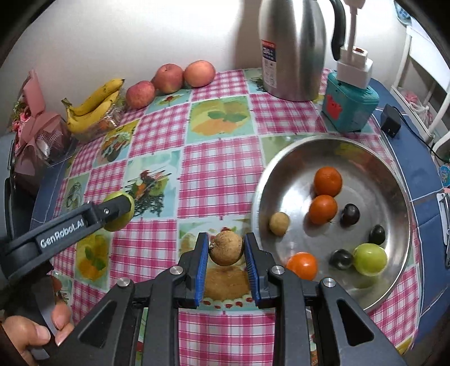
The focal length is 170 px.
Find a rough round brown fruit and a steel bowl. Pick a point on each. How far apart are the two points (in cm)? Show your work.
Rough round brown fruit: pixel (227, 248), depth ~ 10.7 cm
Steel bowl: pixel (285, 188), depth ~ 21.2 cm
Gap in the image plane ~ 8.7 cm
Depth gap = 21.2 - 10.7 = 10.5 cm
Straight-line distance = sqrt(gap in the image plane**2 + depth gap**2) = sqrt(8.7**2 + 10.5**2) = 13.6 cm
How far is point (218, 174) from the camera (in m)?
0.245
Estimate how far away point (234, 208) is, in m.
0.221
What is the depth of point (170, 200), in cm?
24.4
